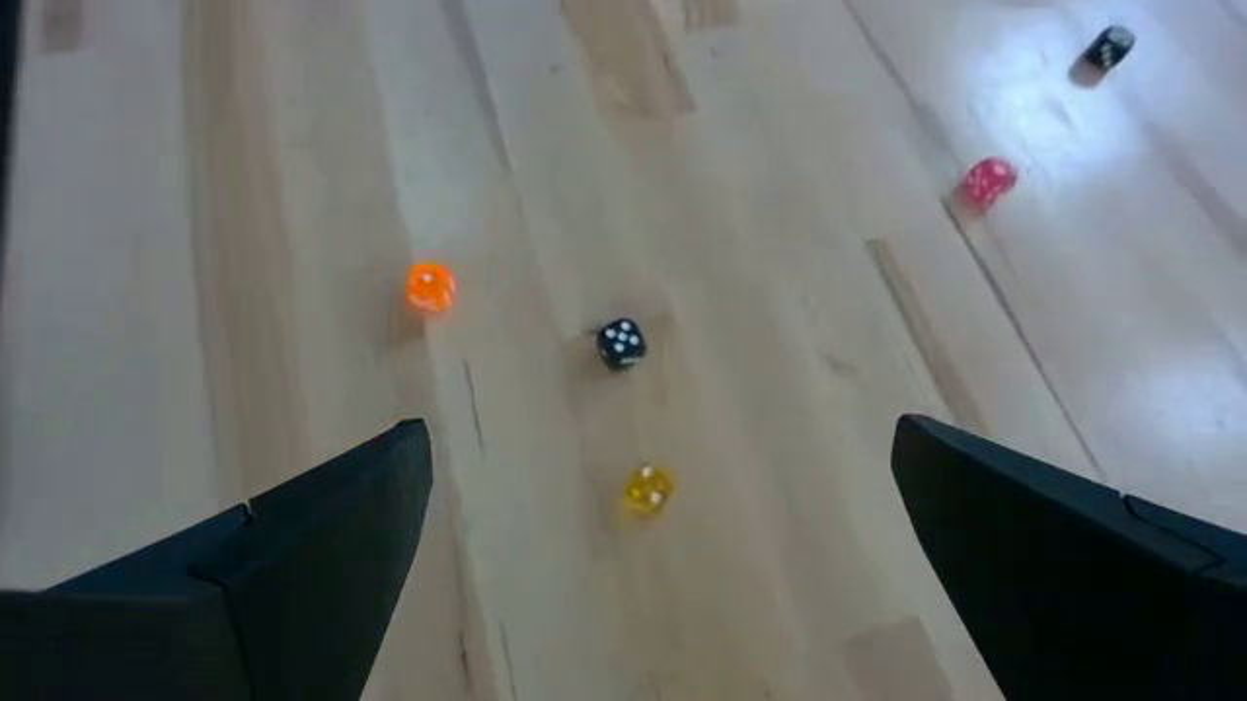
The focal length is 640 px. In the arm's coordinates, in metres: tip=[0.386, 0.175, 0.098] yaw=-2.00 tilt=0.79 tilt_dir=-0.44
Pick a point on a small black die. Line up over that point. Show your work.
Small black die: at (620, 341)
Going straight down, the gripper lands at: (649, 540)
Gap right in the image ≈ -0.010 m
Gap up in the image ≈ 0.066 m
Image right, in the arm's axes = (cos(yaw), sin(yaw)) = (cos(-2.00), sin(-2.00)) = (-0.416, -0.909)
Image up, in the arm's axes = (-sin(yaw), cos(yaw)) = (0.909, -0.416)
Move = gap right × image right + gap up × image up = -0.010 × (-0.416, -0.909) + 0.066 × (0.909, -0.416) = (0.064, -0.018) m
Target = tip + move = (0.386, 0.175) + (0.064, -0.018) = (0.450, 0.157) m
Length of the move = √(0.064² + (-0.018)²) = 0.066 m
Lined up before moving (within 0.02 m)? 0.066 ≥ 0.02, so no
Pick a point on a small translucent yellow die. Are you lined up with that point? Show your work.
Small translucent yellow die: at (651, 485)
Going straight down, the gripper lands at: (649, 540)
Gap right in the image ≈ 0.000 m
Gap up in the image ≈ 0.017 m
Image right, in the arm's axes = (cos(yaw), sin(yaw)) = (cos(-2.00), sin(-2.00)) = (-0.416, -0.909)
Image up, in the arm's axes = (-sin(yaw), cos(yaw)) = (0.909, -0.416)
Move = gap right × image right + gap up × image up = 0.000 × (-0.416, -0.909) + 0.017 × (0.909, -0.416) = (0.015, -0.007) m
Target = tip + move = (0.386, 0.175) + (0.015, -0.007) = (0.401, 0.168) m
Length of the move = √(0.015² + (-0.007)²) = 0.017 m
Lined up (within 0.02 m)? 0.017 < 0.02, so yes
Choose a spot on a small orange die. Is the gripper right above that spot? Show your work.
Small orange die: at (431, 279)
Going straight down, the gripper lands at: (649, 540)
Gap right in the image ≈ -0.078 m
Gap up in the image ≈ 0.086 m
Image right, in the arm's axes = (cos(yaw), sin(yaw)) = (cos(-2.00), sin(-2.00)) = (-0.416, -0.909)
Image up, in the arm's axes = (-sin(yaw), cos(yaw)) = (0.909, -0.416)
Move = gap right × image right + gap up × image up = -0.078 × (-0.416, -0.909) + 0.086 × (0.909, -0.416) = (0.111, 0.035) m
Target = tip + move = (0.386, 0.175) + (0.111, 0.035) = (0.497, 0.210) m
Length of the move = √(0.111² + 0.035²) = 0.116 m
Lined up (within 0.02 m)? 0.116 ≥ 0.02, so no
